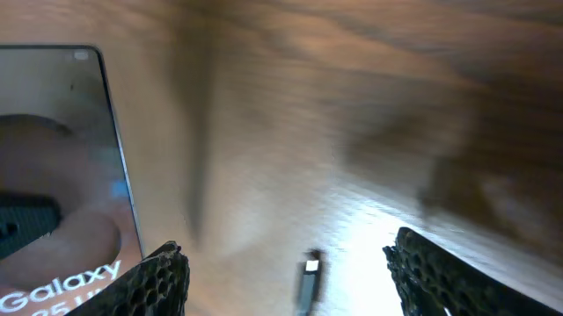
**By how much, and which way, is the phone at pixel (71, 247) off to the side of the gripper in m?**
0.112 m to the left

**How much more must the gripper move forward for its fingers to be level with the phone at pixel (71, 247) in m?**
0.046 m

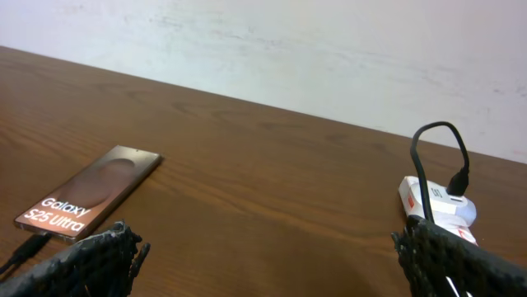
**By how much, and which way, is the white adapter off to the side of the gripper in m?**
0.215 m to the right

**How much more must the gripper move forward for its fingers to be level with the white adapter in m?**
0.167 m

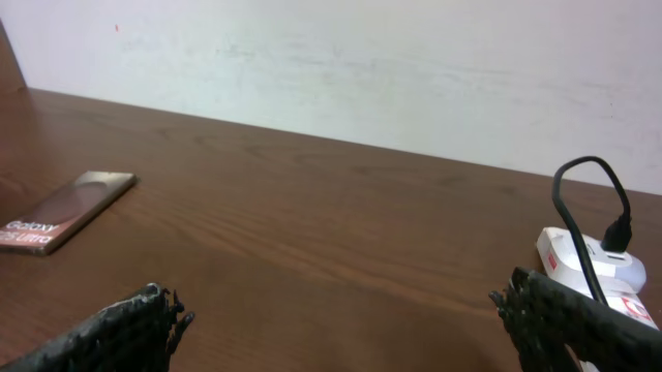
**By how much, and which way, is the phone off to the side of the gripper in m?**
0.309 m to the left

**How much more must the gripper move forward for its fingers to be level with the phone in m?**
0.219 m

